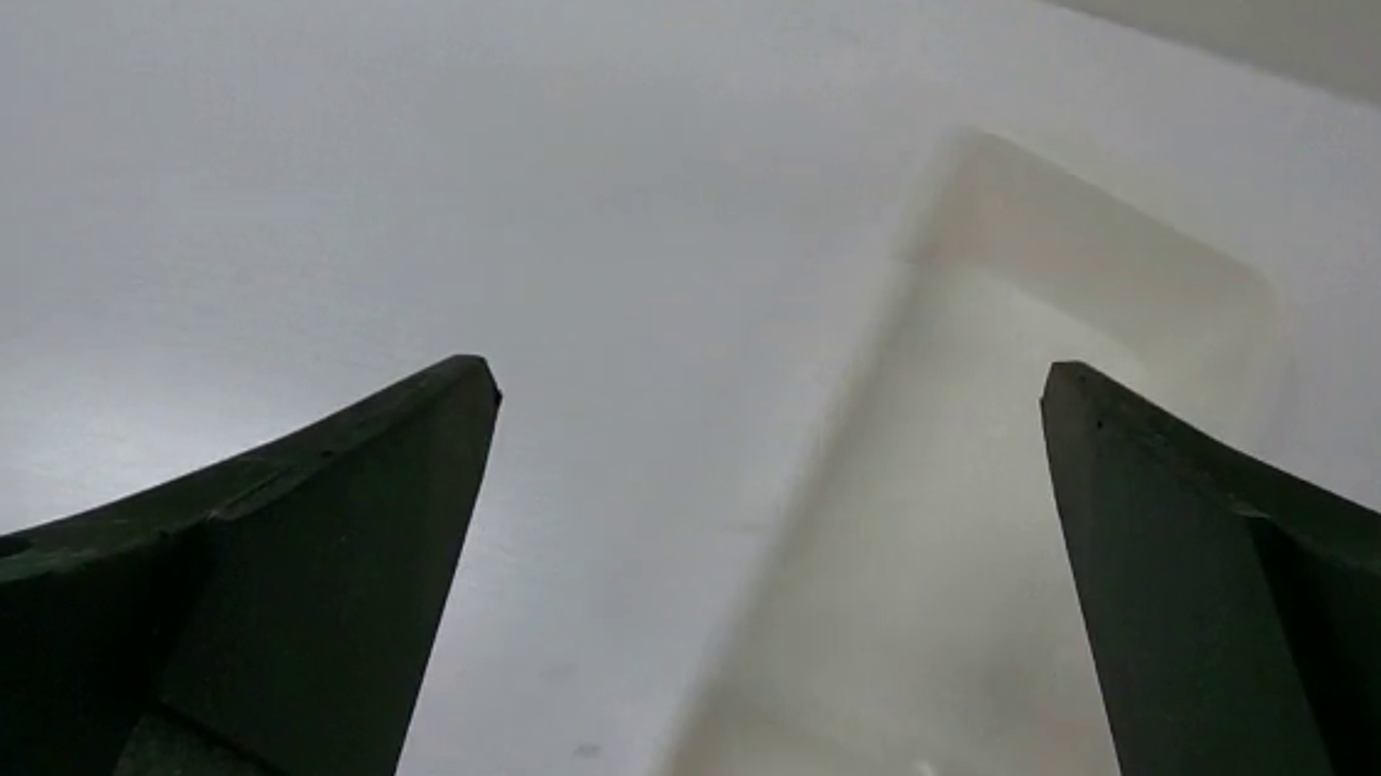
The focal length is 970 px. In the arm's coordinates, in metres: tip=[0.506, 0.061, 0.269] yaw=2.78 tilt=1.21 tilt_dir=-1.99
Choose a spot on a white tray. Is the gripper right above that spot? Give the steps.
White tray: pixel (904, 705)
Spot straight below the gripper: (698, 513)
Error right in the image ≈ 0.083 m
Error up in the image ≈ -0.071 m
Image right, in the arm's axes = (cos(yaw), sin(yaw)) = (cos(2.78), sin(2.78)) = (-0.935, 0.354)
Image up, in the arm's axes = (-sin(yaw), cos(yaw)) = (-0.354, -0.935)
Move = error right · image right + error up · image up = 0.083 · (-0.935, 0.354) + (-0.071) · (-0.354, -0.935) = (-0.052, 0.096) m
Goal = tip + move = (0.506, 0.061) + (-0.052, 0.096) = (0.454, 0.157) m
Length of the move = √((-0.052)² + 0.096²) = 0.109 m
Lined up (within 0.02 m)? 0.109 ≥ 0.02, so no
